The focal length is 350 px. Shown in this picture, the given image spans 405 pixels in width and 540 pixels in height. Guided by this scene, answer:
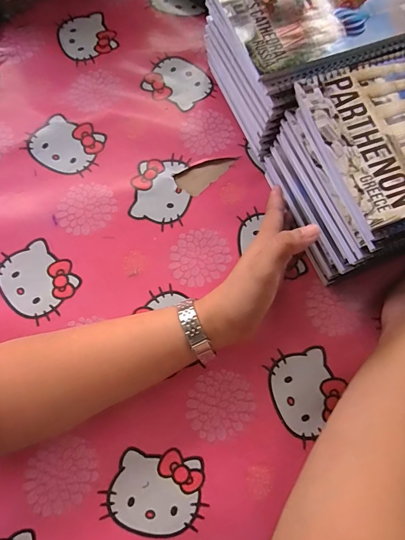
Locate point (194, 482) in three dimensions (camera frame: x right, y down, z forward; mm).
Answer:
(-8, 198, 330)

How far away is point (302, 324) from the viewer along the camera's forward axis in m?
0.371

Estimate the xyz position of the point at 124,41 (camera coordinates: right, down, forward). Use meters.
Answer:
(-0.105, -0.305, 0.465)

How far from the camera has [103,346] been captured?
0.303m

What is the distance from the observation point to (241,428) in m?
0.346

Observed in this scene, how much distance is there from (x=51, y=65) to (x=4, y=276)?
282 mm

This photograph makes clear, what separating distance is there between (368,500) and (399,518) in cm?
1.9

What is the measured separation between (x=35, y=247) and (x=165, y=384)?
0.205 meters

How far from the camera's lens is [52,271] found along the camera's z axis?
379 millimetres

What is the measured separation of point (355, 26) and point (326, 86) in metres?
0.080

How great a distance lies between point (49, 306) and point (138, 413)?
0.144m

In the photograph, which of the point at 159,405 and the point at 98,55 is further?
the point at 98,55

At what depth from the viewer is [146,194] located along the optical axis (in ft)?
1.326

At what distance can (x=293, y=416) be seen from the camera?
1.147 ft

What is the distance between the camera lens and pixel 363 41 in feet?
1.081

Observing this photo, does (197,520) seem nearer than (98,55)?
Yes

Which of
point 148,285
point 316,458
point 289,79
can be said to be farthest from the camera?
point 148,285

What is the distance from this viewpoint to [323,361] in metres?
0.363

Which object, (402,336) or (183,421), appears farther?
(183,421)

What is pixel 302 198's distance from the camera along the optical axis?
1.188 ft

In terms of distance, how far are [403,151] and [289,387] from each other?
0.240 m

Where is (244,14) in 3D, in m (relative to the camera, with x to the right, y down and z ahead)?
(0.039, -0.242, 0.332)

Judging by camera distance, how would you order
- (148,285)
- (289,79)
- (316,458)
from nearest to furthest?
1. (316,458)
2. (289,79)
3. (148,285)
